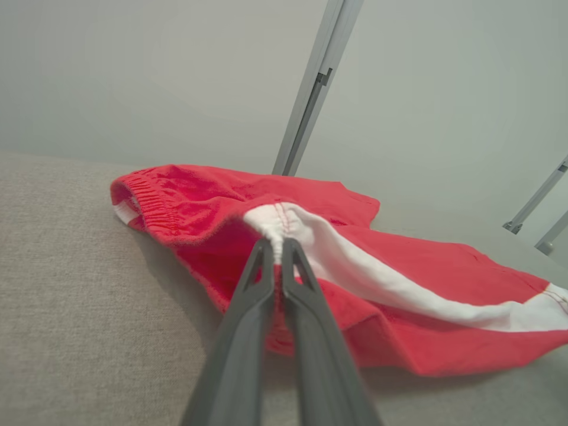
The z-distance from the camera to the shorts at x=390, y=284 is 14.4 cm.
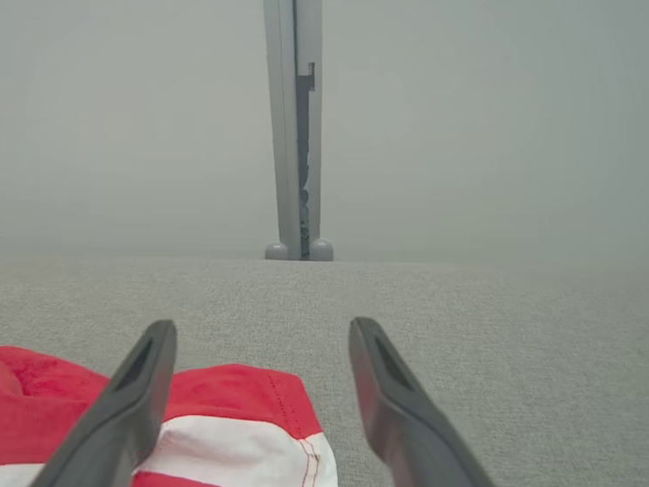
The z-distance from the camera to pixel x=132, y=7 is 56.7 cm.
